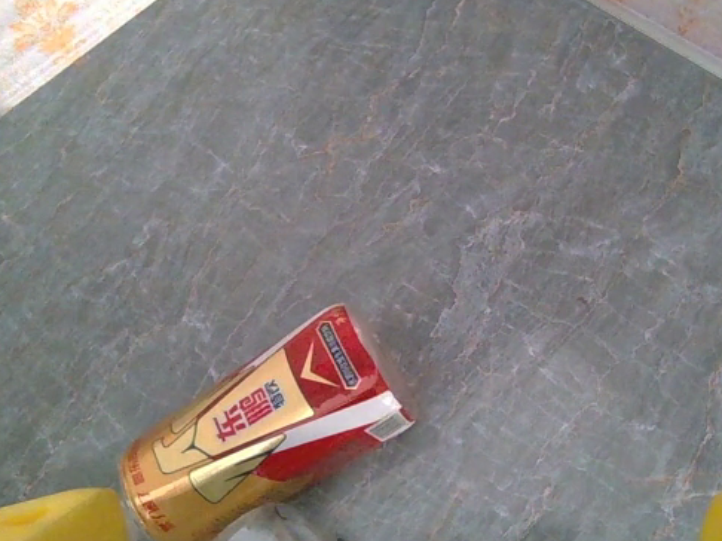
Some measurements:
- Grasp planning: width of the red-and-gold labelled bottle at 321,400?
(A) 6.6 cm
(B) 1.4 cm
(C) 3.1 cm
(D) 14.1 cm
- A
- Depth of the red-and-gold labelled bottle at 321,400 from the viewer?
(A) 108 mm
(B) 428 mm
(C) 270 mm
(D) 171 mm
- C
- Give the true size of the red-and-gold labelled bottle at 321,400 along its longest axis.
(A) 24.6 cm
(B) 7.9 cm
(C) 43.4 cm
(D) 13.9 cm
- D
